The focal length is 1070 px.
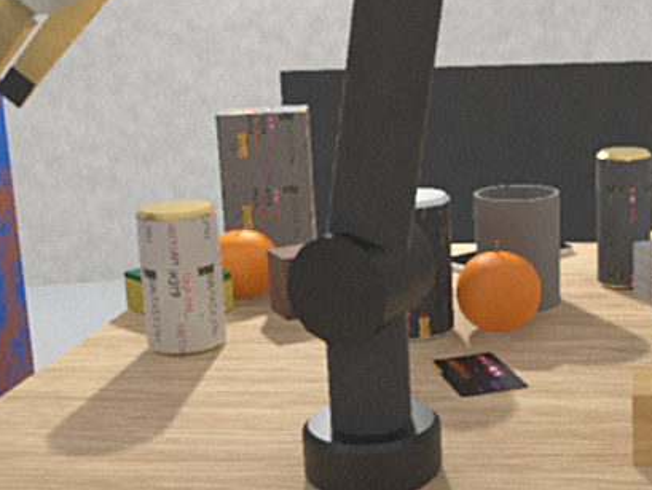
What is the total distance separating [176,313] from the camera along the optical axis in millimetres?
907

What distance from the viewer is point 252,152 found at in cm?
117.0

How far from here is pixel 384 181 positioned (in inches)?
23.65

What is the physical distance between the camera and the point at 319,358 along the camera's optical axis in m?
0.890

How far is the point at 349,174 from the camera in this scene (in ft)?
1.987

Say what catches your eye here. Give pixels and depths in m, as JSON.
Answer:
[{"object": "can", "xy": [180, 276], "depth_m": 0.900}, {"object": "card", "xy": [477, 374], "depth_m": 0.823}, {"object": "mug", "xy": [523, 232], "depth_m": 0.950}, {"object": "box", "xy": [267, 173], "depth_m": 1.175}]

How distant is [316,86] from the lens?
5.224 ft

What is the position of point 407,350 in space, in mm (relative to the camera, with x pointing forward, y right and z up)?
(648, 49, -64)

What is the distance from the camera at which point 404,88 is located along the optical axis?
58.5cm

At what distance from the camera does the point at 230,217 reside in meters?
1.188
